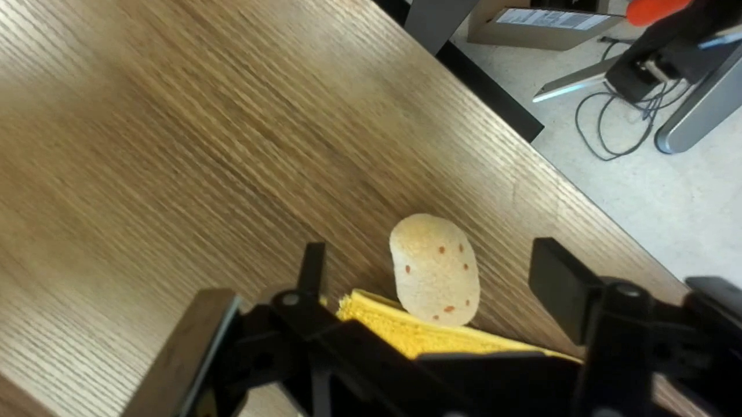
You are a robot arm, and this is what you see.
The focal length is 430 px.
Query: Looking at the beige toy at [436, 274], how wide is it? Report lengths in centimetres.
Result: about 3.9 cm
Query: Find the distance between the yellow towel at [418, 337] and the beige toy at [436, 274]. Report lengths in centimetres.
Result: about 4.5 cm
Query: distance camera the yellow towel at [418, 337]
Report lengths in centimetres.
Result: about 22.0 cm
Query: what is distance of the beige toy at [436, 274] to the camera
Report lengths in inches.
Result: about 7.7 in
